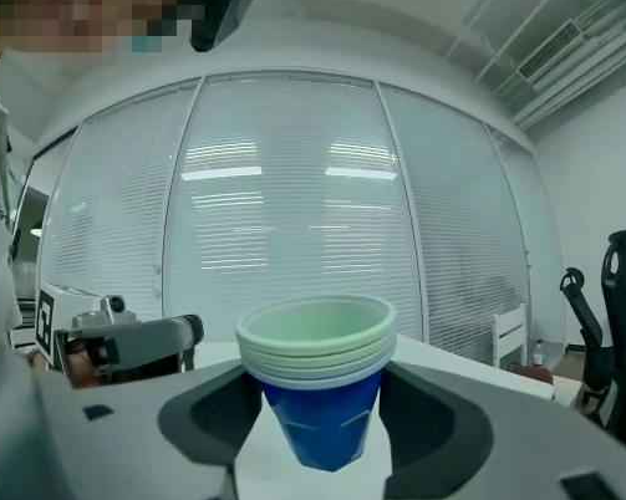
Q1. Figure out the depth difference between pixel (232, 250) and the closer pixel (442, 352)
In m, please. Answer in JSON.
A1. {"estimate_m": 0.318}

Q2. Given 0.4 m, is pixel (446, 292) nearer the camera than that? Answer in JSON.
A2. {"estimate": false}

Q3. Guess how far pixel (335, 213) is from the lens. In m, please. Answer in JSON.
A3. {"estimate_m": 0.801}

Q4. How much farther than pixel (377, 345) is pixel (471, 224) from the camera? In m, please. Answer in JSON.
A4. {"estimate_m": 0.842}

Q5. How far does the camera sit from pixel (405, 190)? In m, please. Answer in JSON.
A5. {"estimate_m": 0.863}

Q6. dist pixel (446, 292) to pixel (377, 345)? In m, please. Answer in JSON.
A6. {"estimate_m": 0.975}

